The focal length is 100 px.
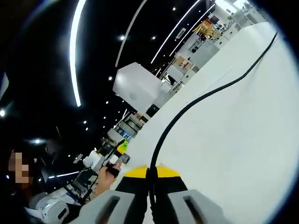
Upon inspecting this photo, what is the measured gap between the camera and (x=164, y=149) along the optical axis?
0.312 m

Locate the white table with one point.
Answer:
[243, 149]

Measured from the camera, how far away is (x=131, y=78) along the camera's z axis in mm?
2888

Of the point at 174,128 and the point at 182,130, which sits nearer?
the point at 182,130

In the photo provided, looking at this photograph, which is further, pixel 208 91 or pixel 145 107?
pixel 145 107

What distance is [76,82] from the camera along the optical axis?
1604 mm

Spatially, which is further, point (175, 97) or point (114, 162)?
point (175, 97)

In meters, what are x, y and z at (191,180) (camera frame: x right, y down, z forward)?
(0.064, 0.099, 0.126)

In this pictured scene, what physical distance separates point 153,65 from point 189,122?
5141 millimetres

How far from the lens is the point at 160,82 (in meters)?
3.423

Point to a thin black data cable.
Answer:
(185, 108)

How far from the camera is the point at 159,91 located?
3156 millimetres

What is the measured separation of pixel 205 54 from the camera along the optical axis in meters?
0.959

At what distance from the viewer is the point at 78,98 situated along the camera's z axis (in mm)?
2016

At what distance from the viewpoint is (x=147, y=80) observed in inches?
125.10

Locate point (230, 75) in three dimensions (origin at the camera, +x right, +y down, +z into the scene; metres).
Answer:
(0.247, -0.134, 0.211)

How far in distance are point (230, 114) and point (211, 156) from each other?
87 millimetres

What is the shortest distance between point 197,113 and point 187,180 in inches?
8.19

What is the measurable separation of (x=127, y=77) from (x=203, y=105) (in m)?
3.054
